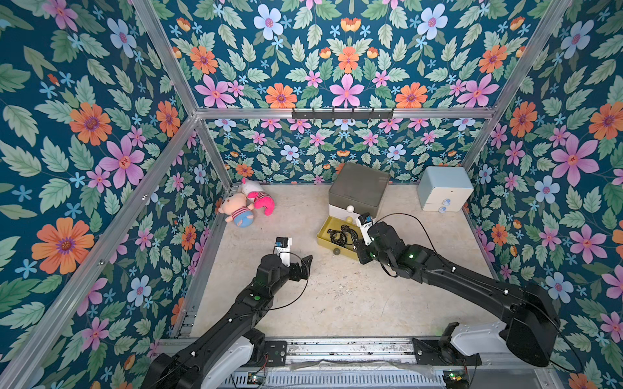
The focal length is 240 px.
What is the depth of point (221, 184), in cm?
122.7
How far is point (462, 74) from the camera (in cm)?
85.0
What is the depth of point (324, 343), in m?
0.79
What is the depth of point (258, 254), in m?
0.99
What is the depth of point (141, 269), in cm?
71.8
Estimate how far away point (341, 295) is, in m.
0.87
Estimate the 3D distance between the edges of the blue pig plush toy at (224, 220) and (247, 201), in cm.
12.5
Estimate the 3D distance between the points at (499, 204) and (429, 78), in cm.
56.5
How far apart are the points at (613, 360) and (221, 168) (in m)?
1.46
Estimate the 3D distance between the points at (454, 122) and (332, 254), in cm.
75.5
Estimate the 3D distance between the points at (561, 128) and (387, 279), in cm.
71.7
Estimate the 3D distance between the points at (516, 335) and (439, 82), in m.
0.82
